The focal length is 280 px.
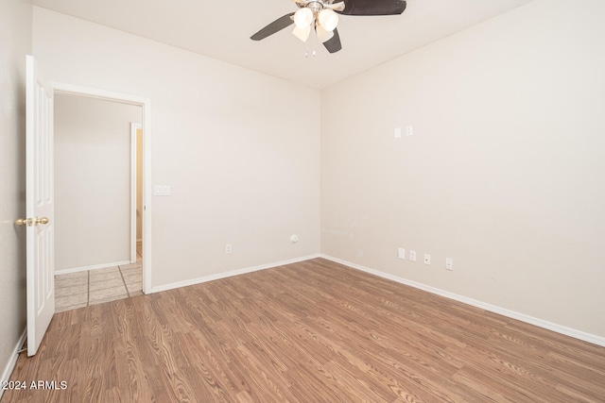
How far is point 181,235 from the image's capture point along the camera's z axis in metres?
3.18

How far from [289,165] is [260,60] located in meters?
1.43

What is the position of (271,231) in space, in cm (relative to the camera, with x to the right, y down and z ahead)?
(-44, 43, 395)

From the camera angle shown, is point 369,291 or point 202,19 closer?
point 202,19

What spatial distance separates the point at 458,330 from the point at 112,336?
8.91 feet

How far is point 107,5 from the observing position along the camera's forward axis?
237 cm

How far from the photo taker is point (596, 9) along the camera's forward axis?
78.9 inches

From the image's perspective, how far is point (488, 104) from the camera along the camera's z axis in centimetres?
255

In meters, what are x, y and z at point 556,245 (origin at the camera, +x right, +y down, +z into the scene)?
(2.04, 0.36, 2.22)

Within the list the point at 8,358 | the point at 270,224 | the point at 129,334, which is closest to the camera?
the point at 8,358

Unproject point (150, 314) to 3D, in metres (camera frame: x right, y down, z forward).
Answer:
(-1.37, 1.03, 2.50)

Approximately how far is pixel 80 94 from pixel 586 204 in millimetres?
4378

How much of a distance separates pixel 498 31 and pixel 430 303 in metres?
2.60

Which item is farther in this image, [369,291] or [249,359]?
[369,291]

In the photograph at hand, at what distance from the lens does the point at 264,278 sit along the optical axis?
3463mm

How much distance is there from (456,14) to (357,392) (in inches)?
121

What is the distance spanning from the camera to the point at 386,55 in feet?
10.6

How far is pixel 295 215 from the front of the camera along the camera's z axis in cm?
420

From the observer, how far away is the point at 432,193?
300 centimetres

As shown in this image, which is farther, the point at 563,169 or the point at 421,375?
the point at 563,169

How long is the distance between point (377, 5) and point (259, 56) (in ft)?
5.87

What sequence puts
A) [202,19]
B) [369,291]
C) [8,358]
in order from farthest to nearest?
[369,291] > [202,19] > [8,358]

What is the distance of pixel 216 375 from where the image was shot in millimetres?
1709
